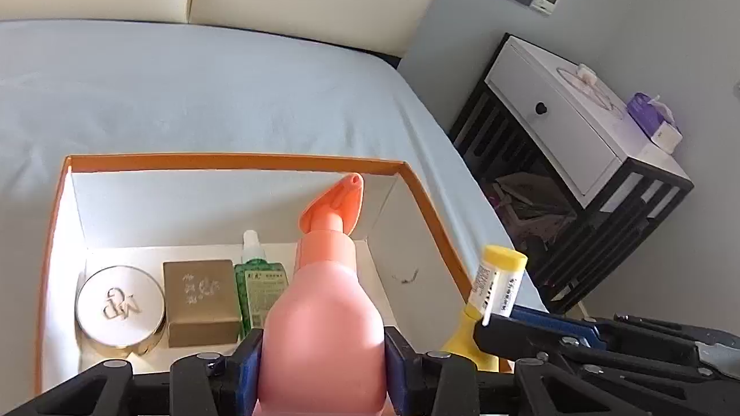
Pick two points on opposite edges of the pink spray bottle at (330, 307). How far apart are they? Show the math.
Actual span ≈ 3.2 cm
Opposite edges: (272, 307), (375, 307)
Apparent span = 375 - 272 = 103 px
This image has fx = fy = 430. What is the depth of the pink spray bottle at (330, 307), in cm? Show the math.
Distance = focal length * actual span / apparent span = 430 * 3.2 / 103 = 13.4 cm
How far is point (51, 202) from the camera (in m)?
0.366
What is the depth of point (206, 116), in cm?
51.7
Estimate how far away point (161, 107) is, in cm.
50.5
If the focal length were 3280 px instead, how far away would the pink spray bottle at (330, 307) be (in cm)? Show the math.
Distance = focal length * actual span / apparent span = 3280 * 3.2 / 103 = 101.9 cm
